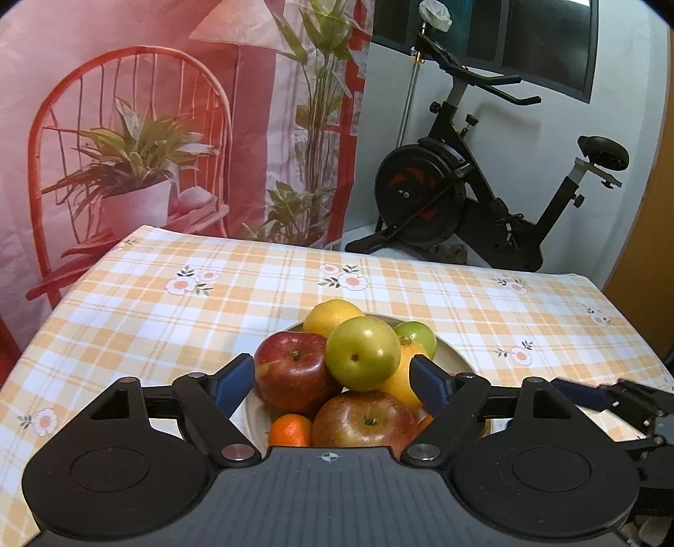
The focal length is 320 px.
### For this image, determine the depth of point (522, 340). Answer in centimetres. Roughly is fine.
33 centimeters

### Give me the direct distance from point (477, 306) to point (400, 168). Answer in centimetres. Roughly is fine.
113 centimeters

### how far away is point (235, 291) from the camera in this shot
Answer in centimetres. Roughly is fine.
35 centimeters

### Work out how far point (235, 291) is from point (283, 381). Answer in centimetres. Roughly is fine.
18 centimeters

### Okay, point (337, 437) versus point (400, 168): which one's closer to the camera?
point (337, 437)

